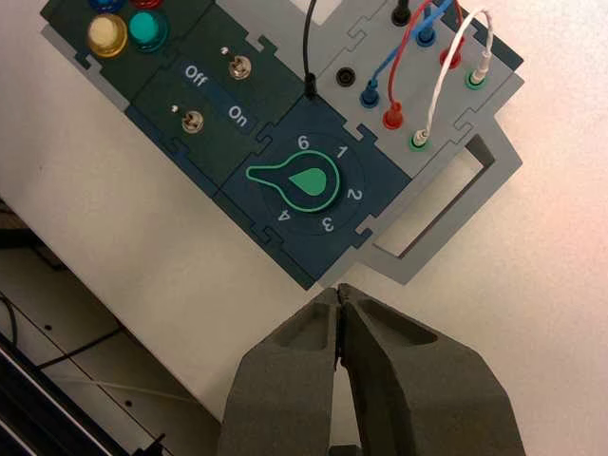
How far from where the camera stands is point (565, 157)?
0.33 meters

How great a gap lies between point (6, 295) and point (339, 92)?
20.50 inches

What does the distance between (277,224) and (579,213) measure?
9.82 inches

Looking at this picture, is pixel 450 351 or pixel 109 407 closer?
pixel 450 351

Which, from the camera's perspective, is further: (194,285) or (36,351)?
(36,351)

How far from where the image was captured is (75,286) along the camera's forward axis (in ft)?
2.02

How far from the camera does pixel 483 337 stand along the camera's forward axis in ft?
1.15

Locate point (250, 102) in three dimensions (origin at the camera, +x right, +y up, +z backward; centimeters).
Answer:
(-4.0, 9.3, -30.1)

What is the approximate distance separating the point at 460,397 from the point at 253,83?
276 millimetres

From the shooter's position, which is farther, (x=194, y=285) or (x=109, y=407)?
(x=109, y=407)

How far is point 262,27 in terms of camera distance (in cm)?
29.9

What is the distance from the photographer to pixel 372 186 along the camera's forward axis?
0.29m

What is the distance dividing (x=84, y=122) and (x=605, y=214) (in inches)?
19.36

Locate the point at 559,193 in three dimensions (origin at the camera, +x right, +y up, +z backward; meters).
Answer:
(0.212, 0.029, -0.330)

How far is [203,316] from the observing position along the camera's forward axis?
0.40 m

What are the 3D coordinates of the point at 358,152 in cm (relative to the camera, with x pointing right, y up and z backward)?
(3.9, 5.4, -28.9)

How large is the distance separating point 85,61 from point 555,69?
14.96 inches

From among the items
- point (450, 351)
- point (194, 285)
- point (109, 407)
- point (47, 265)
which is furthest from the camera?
point (47, 265)

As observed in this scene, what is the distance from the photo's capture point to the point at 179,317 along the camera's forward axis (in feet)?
1.33

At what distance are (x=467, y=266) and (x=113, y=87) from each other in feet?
1.08

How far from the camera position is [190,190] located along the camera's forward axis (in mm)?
399

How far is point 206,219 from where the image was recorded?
1.304ft

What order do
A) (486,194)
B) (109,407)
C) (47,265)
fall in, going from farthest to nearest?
(47,265) → (109,407) → (486,194)
